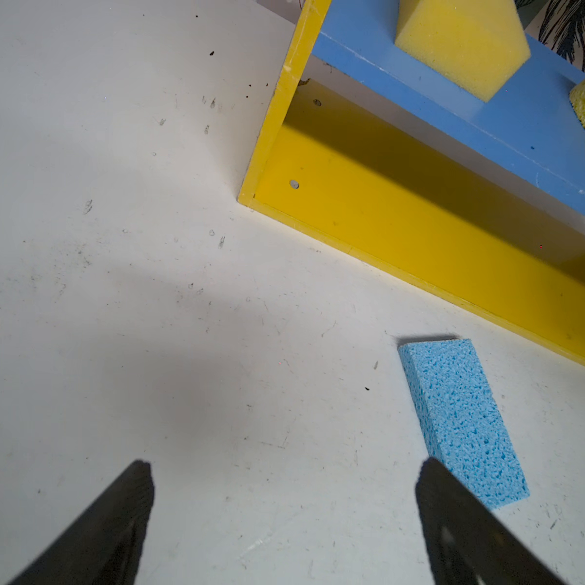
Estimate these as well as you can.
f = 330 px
Measured sideways from the fingers, the position of the yellow sponge @ [465, 37] is 10 centimeters right.
Relative to the end effector, the smooth blue shelf board @ [523, 130] falls on the right.
The Euclidean distance from the gripper fingertips to the blue sponge @ [465, 431] is 23 centimeters.
Along where the gripper points, the separation between its tips and the yellow sponge @ [465, 37] is 16 centimeters.
